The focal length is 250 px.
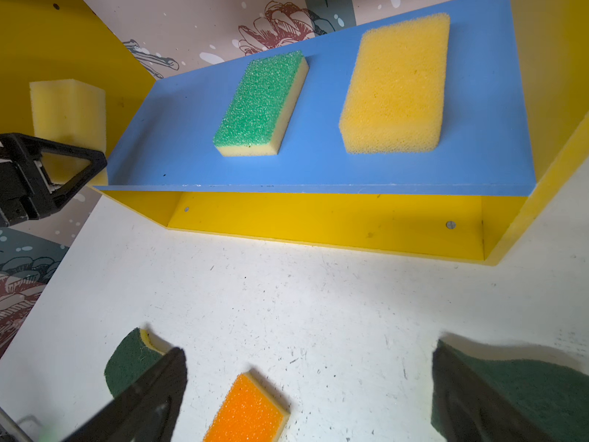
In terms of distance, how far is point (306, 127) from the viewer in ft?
0.773

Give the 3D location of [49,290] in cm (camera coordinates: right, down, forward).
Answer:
(-51.5, 13.6, 55.9)

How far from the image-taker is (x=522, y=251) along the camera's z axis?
24.1 cm

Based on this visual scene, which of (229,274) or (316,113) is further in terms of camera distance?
(229,274)

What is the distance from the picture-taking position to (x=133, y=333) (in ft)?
1.254

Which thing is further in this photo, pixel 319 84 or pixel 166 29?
pixel 166 29

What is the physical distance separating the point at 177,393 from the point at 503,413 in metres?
0.100

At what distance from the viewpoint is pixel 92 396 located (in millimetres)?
392

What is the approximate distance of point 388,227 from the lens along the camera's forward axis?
29.8 cm

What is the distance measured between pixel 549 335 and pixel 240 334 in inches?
12.80

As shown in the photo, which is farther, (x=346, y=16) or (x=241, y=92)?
(x=346, y=16)

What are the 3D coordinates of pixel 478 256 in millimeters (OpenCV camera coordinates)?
(191, 34, 247)

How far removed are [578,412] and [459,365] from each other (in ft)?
0.655

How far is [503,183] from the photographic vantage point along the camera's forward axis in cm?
14.5

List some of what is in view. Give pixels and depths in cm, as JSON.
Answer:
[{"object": "wavy dark-green sponge", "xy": [530, 386], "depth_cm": 18.6}]

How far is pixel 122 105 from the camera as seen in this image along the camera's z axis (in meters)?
0.392

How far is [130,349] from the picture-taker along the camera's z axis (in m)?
0.368

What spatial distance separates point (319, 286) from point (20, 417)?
0.535m
